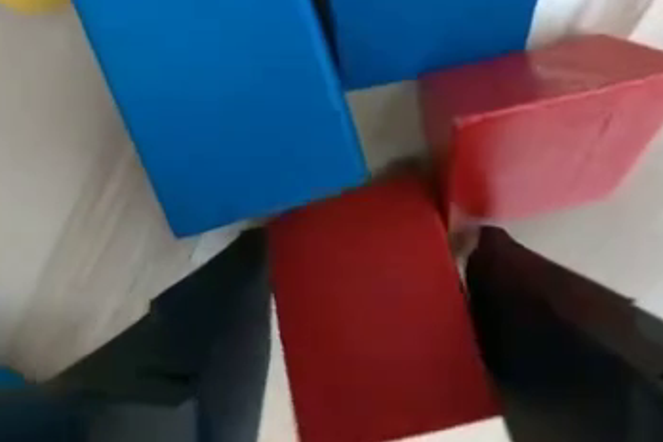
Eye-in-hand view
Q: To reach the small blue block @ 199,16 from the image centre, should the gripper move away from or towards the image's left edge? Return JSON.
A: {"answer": "towards"}
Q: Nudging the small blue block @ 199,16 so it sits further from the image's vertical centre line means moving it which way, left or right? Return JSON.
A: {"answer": "left"}
